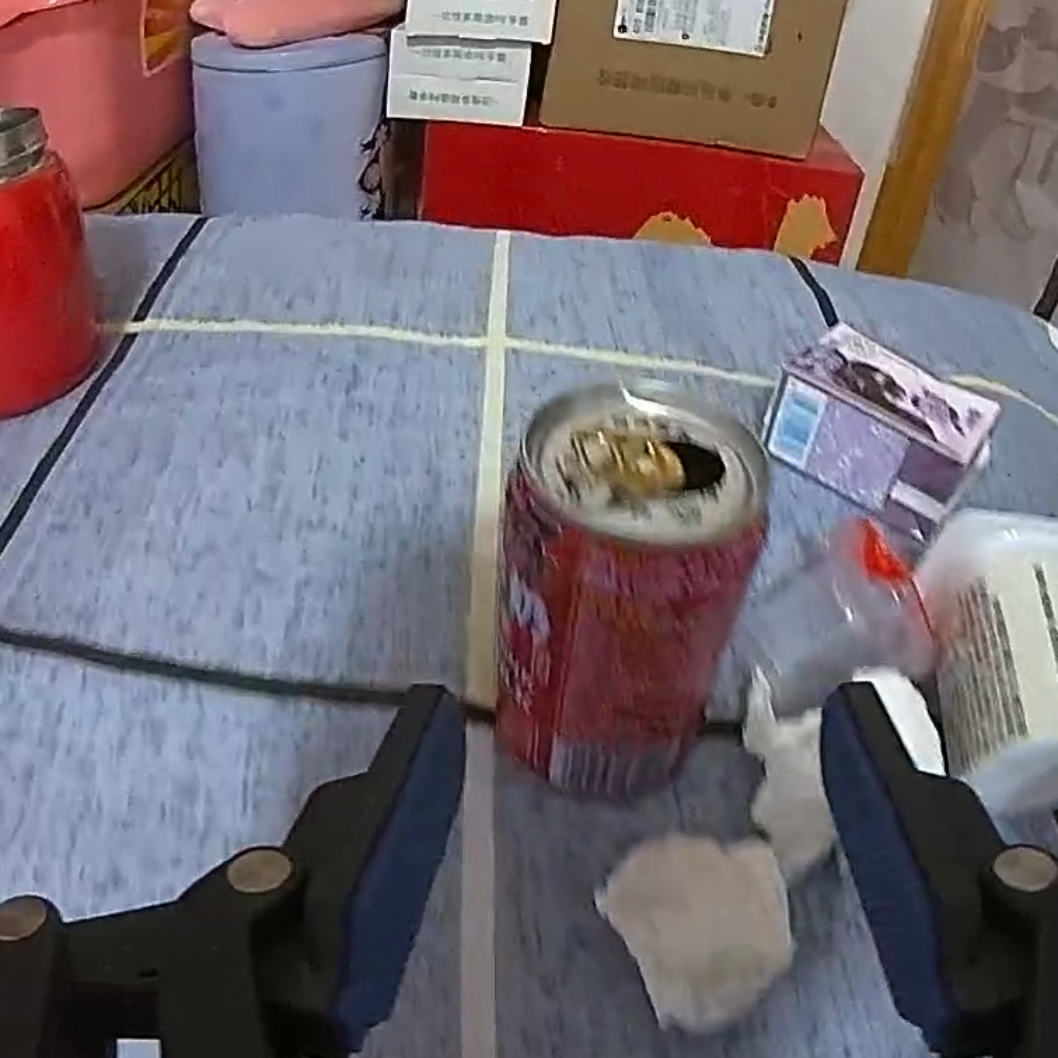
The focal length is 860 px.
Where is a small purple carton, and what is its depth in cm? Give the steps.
Location: (856, 416)
Edge pixels: (779, 379), (970, 477)
Size in pixels = √((970 - 779)² + (477 - 379)²) = 215 px
Real size ≈ 7.2 cm
Distance = focal length · real size / size in pixels = 860 · 7.2 / 215 = 28.8 cm
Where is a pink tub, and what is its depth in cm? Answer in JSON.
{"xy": [94, 49], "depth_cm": 50.4}
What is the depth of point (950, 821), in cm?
8.4
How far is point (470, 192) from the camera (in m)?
0.71
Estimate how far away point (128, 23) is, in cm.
52.6
